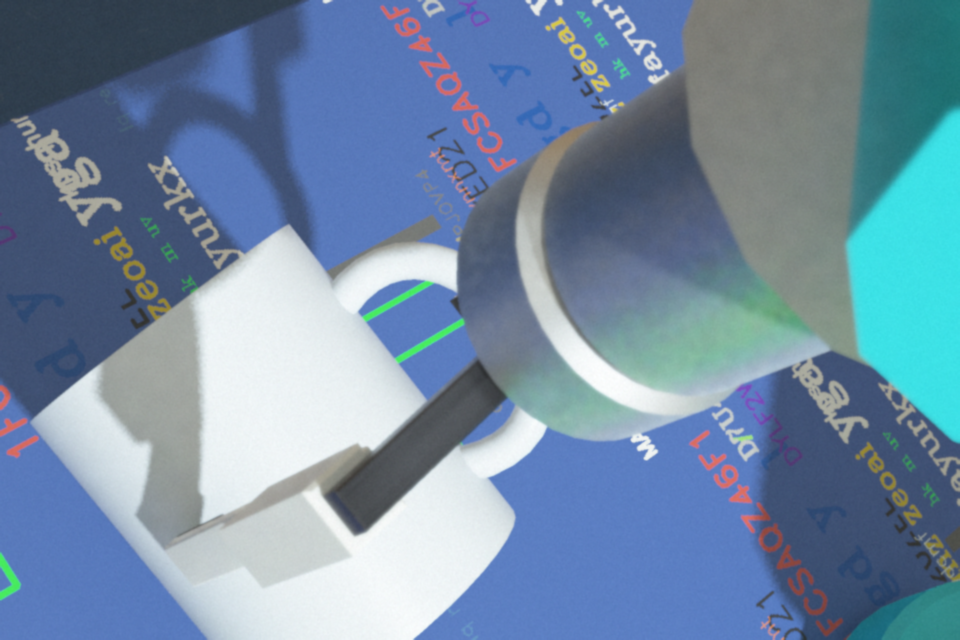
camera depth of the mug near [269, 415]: 35.4 cm.
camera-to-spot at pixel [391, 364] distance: 38.6 cm.
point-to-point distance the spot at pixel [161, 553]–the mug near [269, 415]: 4.7 cm.
